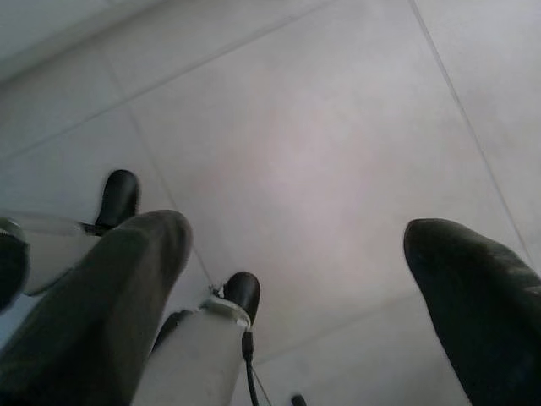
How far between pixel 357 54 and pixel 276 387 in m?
0.655

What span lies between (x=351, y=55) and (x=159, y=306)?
65.4cm

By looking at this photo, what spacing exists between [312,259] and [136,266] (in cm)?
61.3

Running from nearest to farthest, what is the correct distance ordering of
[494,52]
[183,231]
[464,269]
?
[464,269], [183,231], [494,52]

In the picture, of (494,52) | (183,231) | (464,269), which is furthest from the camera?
(494,52)

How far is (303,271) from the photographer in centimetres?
66.1

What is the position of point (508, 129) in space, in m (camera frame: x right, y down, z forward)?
(0.446, -0.130, 0.640)

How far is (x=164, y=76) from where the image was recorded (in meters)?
0.654

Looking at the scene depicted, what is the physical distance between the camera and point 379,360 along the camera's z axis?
2.147 ft

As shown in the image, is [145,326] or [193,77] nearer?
[145,326]

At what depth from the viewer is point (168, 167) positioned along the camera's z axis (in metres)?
0.664

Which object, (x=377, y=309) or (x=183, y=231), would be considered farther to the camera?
(x=377, y=309)

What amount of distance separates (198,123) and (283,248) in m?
0.290

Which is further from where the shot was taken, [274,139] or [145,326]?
[274,139]

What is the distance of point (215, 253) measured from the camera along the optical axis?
26.40 inches

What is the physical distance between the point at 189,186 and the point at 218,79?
8.26 inches

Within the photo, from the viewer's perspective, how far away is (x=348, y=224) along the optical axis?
0.656 m

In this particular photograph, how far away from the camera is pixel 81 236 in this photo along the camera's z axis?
0.408m

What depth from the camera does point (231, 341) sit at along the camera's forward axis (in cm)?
29.7

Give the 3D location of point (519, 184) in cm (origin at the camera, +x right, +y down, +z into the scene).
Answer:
(47.1, -2.7, 64.7)

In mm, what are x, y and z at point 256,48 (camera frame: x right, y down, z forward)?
(-27, -283, 645)

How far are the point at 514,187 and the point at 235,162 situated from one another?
53.2cm

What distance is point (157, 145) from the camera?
2.156 ft
